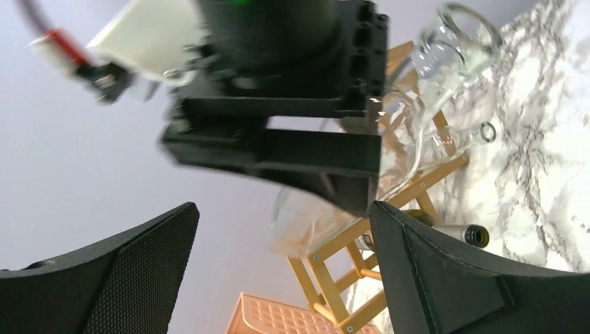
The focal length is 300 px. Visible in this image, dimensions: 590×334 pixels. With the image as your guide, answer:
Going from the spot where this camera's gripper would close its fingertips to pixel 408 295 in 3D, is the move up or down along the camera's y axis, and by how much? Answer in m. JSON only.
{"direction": "down", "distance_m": 0.024}

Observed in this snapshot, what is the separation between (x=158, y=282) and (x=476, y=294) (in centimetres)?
9.9

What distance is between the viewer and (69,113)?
1.948 ft

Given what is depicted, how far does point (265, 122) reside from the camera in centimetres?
13.8

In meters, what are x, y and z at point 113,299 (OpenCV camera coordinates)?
(-0.049, 0.034, 0.080)

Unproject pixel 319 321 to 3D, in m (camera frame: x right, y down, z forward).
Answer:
(0.038, 0.265, 0.525)

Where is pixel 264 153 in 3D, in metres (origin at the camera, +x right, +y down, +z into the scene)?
(-0.015, -0.008, 0.134)

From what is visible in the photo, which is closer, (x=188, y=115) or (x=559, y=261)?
(x=188, y=115)

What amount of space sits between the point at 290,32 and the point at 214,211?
0.597 m

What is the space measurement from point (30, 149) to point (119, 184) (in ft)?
0.537

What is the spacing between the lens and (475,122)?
0.529 metres

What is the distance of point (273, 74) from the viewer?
0.392 feet

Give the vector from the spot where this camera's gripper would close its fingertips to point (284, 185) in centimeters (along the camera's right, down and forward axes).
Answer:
(0.0, -1.1, 1.3)

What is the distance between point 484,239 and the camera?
0.355 meters

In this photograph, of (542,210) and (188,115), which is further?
(542,210)

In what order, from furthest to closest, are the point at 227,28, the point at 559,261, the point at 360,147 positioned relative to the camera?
the point at 559,261 → the point at 360,147 → the point at 227,28

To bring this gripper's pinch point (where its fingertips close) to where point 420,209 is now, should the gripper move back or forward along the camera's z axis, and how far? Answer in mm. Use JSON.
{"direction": "forward", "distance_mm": 327}

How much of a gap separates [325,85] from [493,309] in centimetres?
8.9

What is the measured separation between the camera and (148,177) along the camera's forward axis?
625 millimetres

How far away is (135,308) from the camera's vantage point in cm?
9.1

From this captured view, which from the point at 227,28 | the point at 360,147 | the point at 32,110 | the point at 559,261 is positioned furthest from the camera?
the point at 32,110

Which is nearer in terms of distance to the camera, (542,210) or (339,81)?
(339,81)

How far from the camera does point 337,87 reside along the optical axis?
0.382 ft

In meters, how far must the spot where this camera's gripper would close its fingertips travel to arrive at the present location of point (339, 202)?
0.042

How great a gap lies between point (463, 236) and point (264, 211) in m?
0.439

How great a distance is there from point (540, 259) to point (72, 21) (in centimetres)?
89.5

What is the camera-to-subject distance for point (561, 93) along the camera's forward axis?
0.404 m
